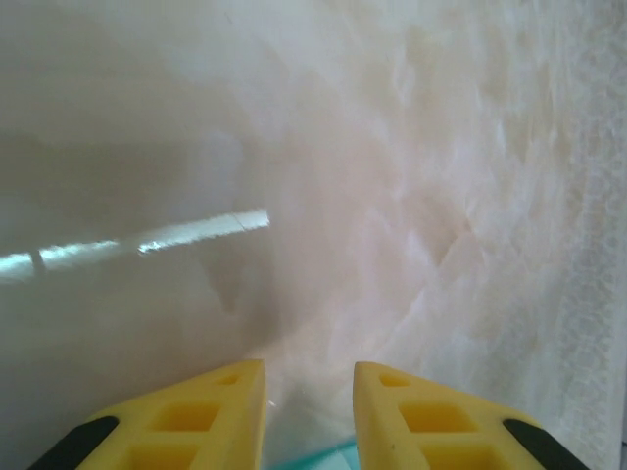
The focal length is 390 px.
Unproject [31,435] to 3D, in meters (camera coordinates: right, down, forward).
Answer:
(-0.048, 0.034, 0.066)

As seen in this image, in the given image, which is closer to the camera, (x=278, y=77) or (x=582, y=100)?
(x=278, y=77)

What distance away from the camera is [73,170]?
6.7 centimetres

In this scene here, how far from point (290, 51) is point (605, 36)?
0.343 m

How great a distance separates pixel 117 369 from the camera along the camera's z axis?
2.96 inches

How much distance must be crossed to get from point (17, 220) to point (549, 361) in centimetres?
32.0

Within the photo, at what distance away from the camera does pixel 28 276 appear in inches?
2.53

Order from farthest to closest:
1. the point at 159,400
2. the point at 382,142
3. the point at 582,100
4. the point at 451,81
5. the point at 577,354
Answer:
the point at 577,354 → the point at 582,100 → the point at 451,81 → the point at 382,142 → the point at 159,400

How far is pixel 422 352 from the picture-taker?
0.154 metres

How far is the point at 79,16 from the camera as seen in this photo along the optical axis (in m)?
0.066

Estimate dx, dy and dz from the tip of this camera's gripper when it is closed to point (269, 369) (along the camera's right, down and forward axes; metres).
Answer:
(-0.011, 0.000, 0.008)

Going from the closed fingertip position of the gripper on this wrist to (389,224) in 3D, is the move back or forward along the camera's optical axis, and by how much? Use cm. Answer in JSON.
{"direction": "forward", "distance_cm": 3.8}

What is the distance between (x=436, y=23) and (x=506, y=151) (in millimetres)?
82

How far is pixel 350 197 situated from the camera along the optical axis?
0.117 metres

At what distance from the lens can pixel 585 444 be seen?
0.384 metres

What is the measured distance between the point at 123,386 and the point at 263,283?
3.8 cm

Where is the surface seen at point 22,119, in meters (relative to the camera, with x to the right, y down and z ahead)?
(-0.046, -0.019, 0.062)

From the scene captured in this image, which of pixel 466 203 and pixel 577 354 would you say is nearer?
pixel 466 203

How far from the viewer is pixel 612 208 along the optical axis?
1.246 feet

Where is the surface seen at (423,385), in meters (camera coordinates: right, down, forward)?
(0.023, 0.029, 0.077)

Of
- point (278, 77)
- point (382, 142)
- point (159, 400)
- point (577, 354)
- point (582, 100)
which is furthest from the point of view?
point (577, 354)

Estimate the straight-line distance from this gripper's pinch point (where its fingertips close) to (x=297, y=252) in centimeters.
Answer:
3.3

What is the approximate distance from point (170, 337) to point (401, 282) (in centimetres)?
8.5

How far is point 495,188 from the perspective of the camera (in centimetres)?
18.7

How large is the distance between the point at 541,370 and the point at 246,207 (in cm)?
26.4

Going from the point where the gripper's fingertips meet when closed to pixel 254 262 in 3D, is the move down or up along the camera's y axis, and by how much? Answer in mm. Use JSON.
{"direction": "up", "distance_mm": 28}
